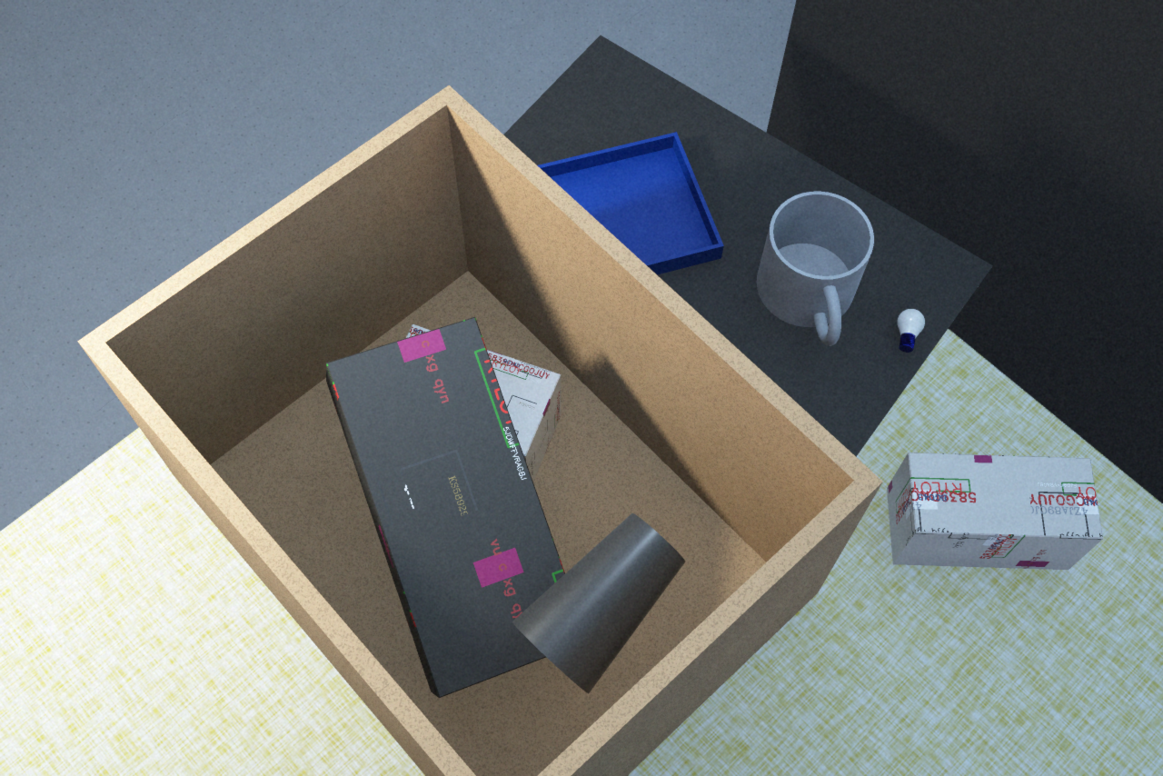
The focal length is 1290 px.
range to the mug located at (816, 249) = 108.9 cm
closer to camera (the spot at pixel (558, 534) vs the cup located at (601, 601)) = the cup located at (601, 601)
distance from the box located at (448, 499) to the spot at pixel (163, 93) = 133.6 cm
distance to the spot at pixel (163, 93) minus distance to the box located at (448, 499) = 109.8 cm
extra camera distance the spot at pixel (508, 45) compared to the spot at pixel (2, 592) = 106.1 cm
